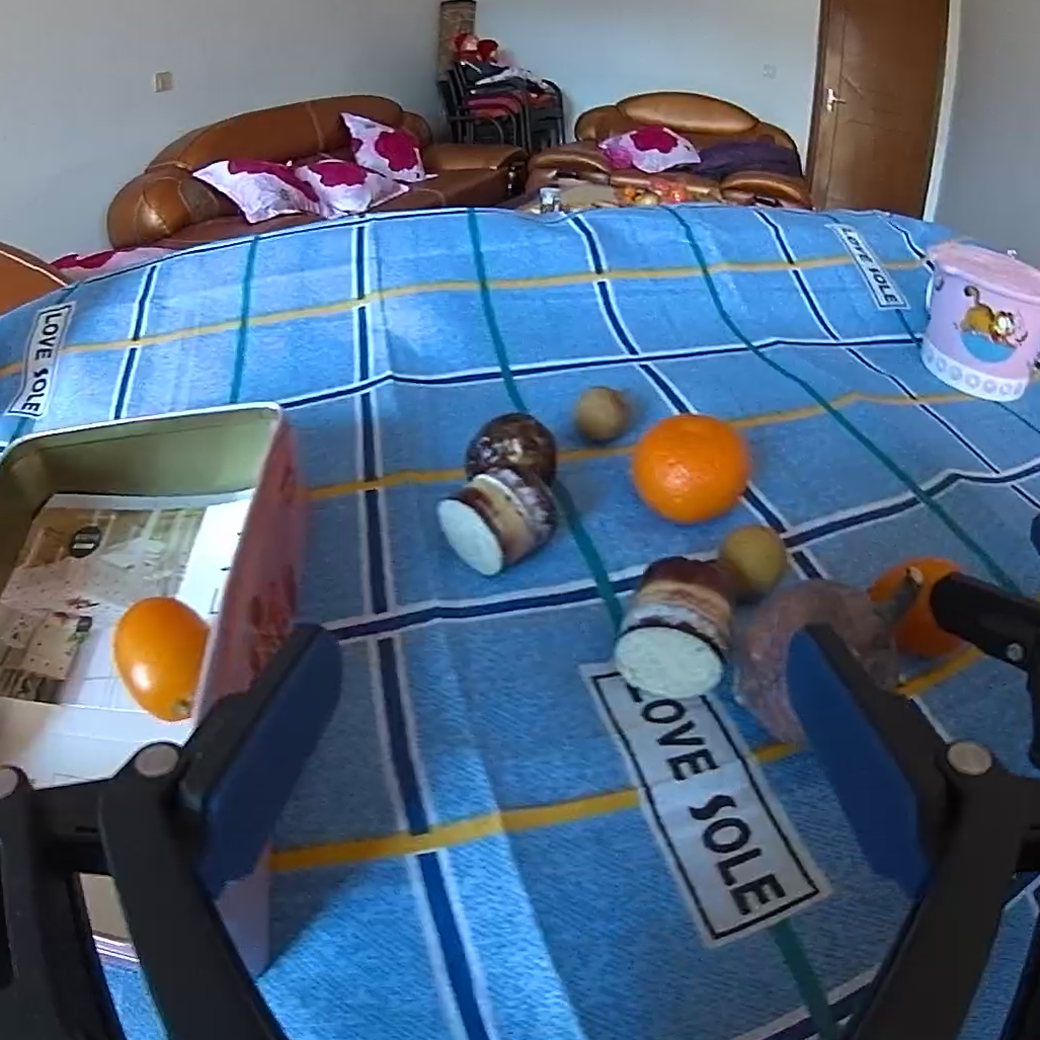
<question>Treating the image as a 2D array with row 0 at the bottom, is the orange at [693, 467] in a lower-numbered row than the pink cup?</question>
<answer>yes</answer>
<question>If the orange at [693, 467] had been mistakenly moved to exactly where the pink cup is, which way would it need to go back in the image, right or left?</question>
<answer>left</answer>
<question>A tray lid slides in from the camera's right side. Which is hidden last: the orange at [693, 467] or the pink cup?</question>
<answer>the orange</answer>
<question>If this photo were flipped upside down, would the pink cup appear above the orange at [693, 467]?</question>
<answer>no</answer>
